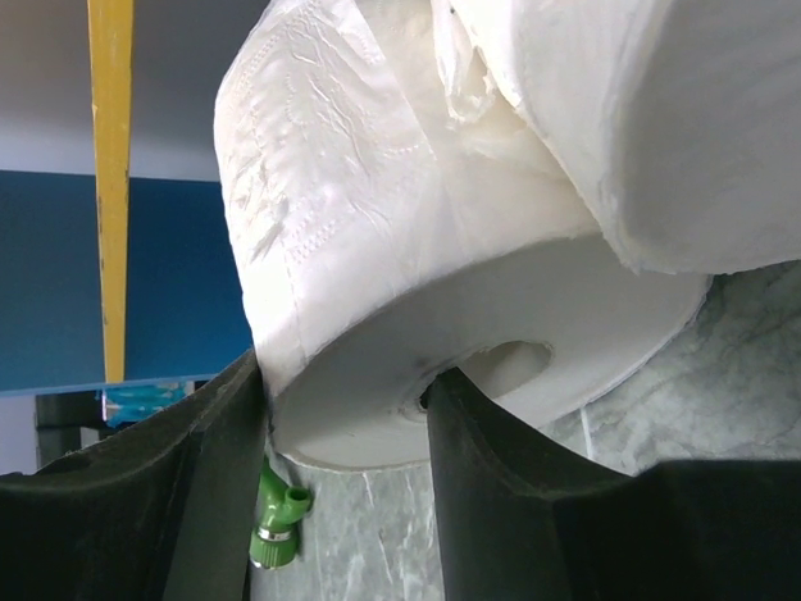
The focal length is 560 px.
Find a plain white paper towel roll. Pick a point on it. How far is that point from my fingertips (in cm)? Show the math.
Where the fingertips would meet: pixel (349, 361), depth ≈ 14.9 cm
Plain white paper towel roll: pixel (423, 255), depth ≈ 9.7 cm
Ahead = object depth - fingertip depth = 9.7 - 14.9 = -5.2 cm
Right of the fingertips ≈ 1.5 cm
Down from the fingertips ≈ -2.5 cm
Distance = sqrt(ahead^2 + right^2 + down^2) = sqrt((-5.2)^2 + 1.5^2 + (-2.5)^2) = 6.0 cm
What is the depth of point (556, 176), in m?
0.097
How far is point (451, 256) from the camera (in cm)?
9.6
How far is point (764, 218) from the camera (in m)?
0.077
